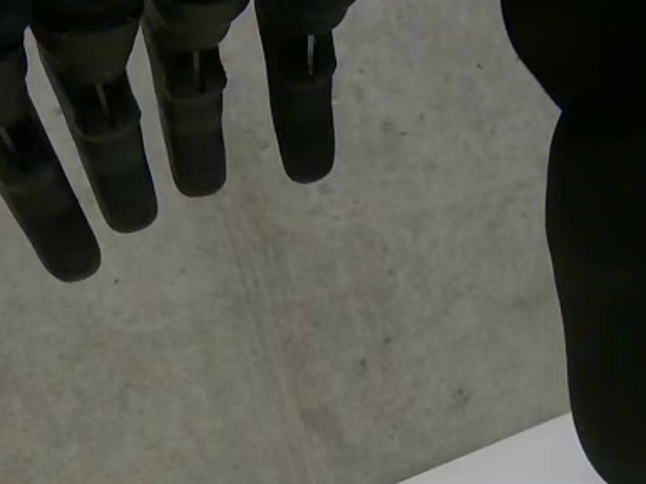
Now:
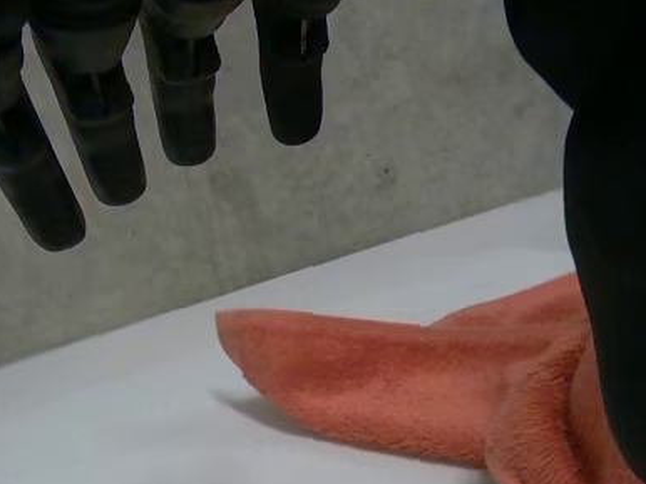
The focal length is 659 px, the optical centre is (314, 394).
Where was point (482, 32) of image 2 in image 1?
[541, 264]
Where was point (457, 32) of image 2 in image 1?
[518, 267]
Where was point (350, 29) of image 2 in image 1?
[421, 278]
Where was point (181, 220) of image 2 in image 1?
[277, 453]
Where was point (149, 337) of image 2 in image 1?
out of view
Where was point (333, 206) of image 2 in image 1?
[413, 428]
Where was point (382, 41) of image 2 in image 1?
[450, 283]
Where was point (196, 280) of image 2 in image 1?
out of view
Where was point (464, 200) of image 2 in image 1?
[536, 408]
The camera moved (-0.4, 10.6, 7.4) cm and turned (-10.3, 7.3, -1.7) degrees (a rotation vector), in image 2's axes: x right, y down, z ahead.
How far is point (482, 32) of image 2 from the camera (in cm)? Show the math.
In image 1: (541, 264)
Lens distortion: small
Without the rotation = (541, 264) rotated by (10.3, -7.3, 1.7) degrees = (465, 148)
Shift in y = 148 − 32 = 116 px
Pixels from centre = 148 − 394 = -246 px
Depth = (focal length × move down − pixels from centre × move ahead) ÷ shift = (659 × 10.6 − (-246) × 7.4) ÷ 116 = (6985.4 − (-1820.4)) ÷ 116 = 8805.8 ÷ 116 = 75.9 cm
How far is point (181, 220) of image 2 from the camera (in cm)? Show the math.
In image 1: (277, 453)
Lens distortion: small
Without the rotation = (277, 453) rotated by (10.3, -7.3, 1.7) degrees = (191, 332)
Shift in y = 332 − 220 = 112 px
Pixels from centre = 332 − 394 = -62 px
Depth = (focal length × move down − pixels from centre × move ahead) ÷ shift = (659 × 10.6 − (-62) × 7.4) ÷ 112 = (6985.4 − (-458.8)) ÷ 112 = 7444.2 ÷ 112 = 66.5 cm
